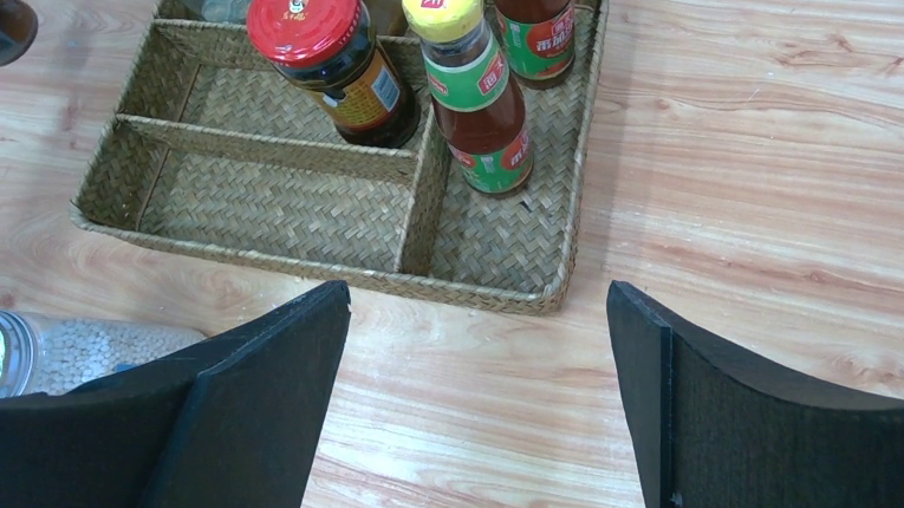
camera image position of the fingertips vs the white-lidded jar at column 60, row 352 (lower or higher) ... Higher.
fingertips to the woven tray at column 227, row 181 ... 348 millimetres.
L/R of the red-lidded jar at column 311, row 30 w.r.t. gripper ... Left.
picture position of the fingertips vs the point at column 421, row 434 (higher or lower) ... Higher.
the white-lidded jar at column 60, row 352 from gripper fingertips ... 259 millimetres.
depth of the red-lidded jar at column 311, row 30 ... 276 millimetres.
